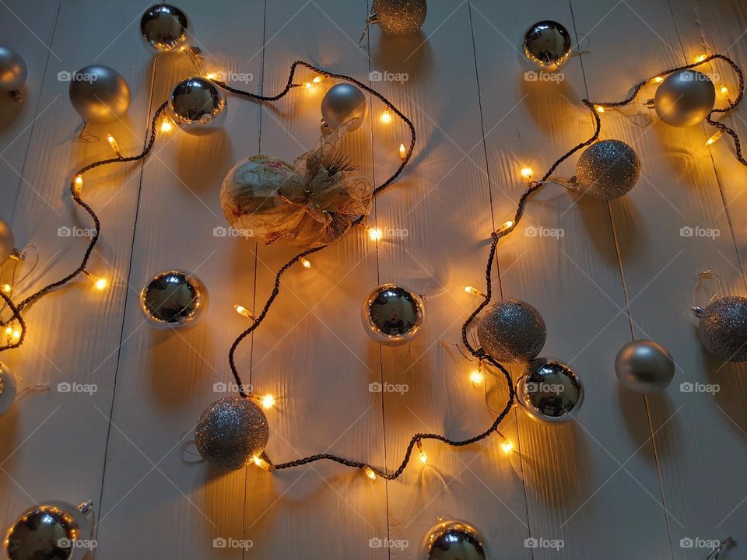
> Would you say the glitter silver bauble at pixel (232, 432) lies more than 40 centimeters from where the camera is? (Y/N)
Y.
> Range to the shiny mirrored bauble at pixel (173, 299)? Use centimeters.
73 centimeters.
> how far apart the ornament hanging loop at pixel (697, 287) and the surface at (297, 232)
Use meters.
0.37 meters.
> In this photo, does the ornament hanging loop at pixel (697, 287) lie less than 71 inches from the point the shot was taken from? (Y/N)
Y.
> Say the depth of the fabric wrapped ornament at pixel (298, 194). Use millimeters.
731 millimeters.
